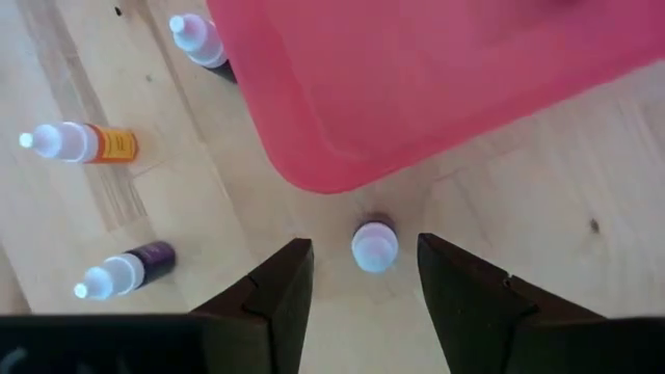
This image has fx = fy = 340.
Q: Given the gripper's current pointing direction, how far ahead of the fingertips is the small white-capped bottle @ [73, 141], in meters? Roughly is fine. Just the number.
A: 0.05
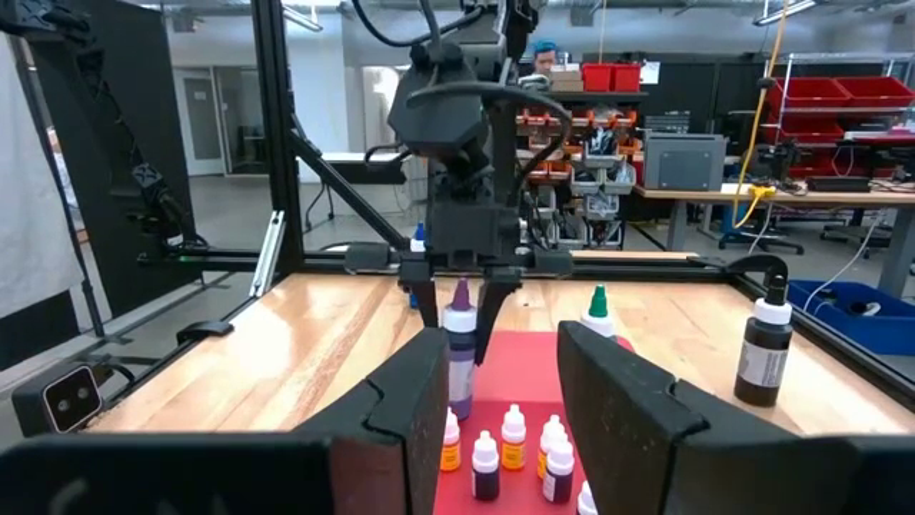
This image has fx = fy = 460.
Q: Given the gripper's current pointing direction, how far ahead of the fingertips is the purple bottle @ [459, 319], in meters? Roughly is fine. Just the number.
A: 0.23
